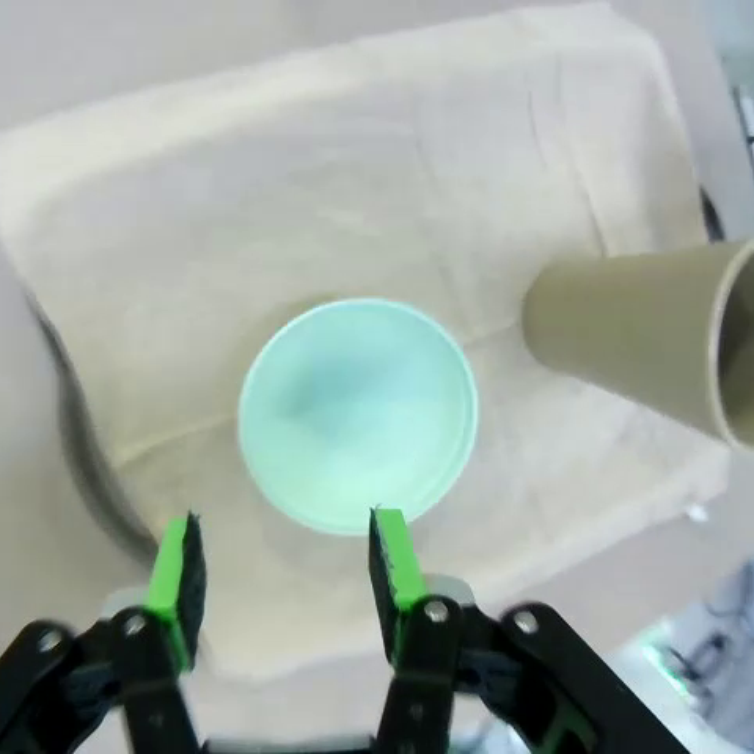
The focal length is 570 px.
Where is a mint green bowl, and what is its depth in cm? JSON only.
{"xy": [357, 415], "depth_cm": 27.9}
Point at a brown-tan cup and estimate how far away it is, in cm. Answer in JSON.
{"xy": [668, 355], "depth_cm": 19.0}
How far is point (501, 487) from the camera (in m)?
0.333
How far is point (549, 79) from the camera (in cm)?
28.5
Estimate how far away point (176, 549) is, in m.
0.130
